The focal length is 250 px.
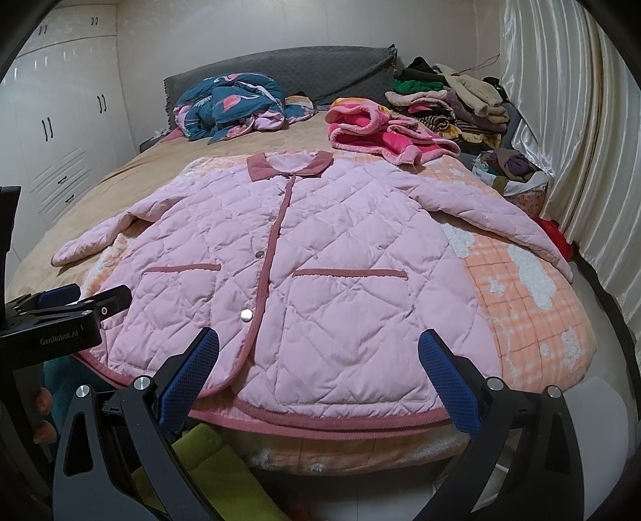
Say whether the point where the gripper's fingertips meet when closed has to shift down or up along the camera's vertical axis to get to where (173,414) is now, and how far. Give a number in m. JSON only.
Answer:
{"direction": "down", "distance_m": 0.019}

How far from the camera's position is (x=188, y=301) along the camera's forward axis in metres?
0.280

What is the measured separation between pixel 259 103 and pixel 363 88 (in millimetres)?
1093

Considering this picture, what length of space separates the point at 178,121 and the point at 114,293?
202.9 cm

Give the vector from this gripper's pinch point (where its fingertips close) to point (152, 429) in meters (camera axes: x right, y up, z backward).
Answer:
(-0.050, -0.012, 0.082)

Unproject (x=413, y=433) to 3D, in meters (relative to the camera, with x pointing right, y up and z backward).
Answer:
(0.092, -0.165, -0.184)

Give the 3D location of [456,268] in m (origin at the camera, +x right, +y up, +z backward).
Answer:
(0.184, -0.007, -0.292)

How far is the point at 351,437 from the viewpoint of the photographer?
18.9cm

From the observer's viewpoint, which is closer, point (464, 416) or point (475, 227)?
point (464, 416)

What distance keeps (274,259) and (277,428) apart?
21.3cm

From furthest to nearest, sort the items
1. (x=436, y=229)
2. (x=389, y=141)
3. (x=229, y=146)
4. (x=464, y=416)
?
(x=229, y=146)
(x=389, y=141)
(x=436, y=229)
(x=464, y=416)

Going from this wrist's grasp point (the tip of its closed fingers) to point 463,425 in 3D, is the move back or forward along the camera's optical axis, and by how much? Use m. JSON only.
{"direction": "back", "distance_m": 0.067}

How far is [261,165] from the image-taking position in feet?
1.978

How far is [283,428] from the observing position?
0.647 ft

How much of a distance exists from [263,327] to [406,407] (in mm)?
170

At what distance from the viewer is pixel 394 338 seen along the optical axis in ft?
0.770

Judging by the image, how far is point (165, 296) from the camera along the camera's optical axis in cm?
28.5

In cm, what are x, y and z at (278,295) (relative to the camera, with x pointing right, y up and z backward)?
(-4.8, -3.9, -28.7)

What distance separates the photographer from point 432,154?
0.734 metres

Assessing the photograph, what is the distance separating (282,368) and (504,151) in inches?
72.49

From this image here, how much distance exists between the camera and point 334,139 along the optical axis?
0.832 m

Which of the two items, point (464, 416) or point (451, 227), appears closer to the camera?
point (464, 416)

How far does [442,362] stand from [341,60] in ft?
7.634

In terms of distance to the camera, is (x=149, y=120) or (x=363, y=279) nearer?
(x=363, y=279)

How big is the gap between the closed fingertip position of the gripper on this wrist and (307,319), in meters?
0.133

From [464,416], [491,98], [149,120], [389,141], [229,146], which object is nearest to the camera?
[464,416]

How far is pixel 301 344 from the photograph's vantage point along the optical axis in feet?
0.776
